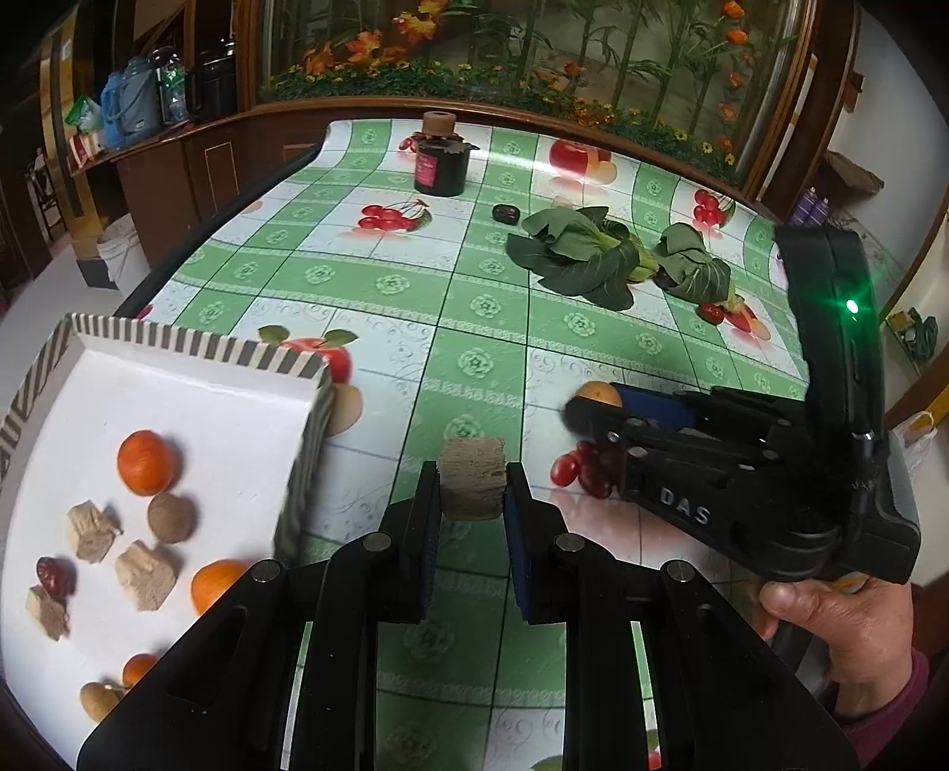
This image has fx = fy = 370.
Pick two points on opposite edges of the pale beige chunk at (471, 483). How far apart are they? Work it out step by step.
Actual size ≈ 2.9 cm
Edge pixels: (471, 438), (471, 520)
Size in the image = 520 − 438 = 82 px
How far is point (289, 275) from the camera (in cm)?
24.2
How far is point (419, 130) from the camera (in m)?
0.39
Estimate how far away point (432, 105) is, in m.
0.82
